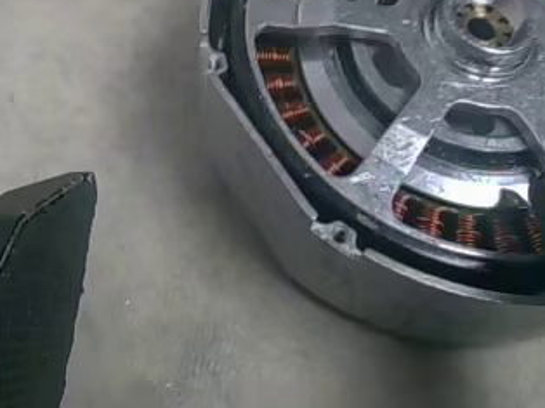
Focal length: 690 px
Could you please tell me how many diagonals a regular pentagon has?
Five diagonals.
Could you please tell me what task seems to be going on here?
Possibly handling or assembling a motor-like part.
What is the depth value of the spot at (150, 87)?
around 13.5 centimetres
Along the viewing direction, how far away is the spoked wheel at (446, 87)?
around 11.3 centimetres
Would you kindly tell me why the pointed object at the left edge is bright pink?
It's actually black or very dark, not pink.
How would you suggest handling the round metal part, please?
Please grip it by its solid outer casing and avoid touching the exposed copper windings.
Give me the range from the camera to the spot at (14, 363).
around 7.1 centimetres
Is the spot at (210, 368) further away from the camera than the spot at (39, 217)?
yep
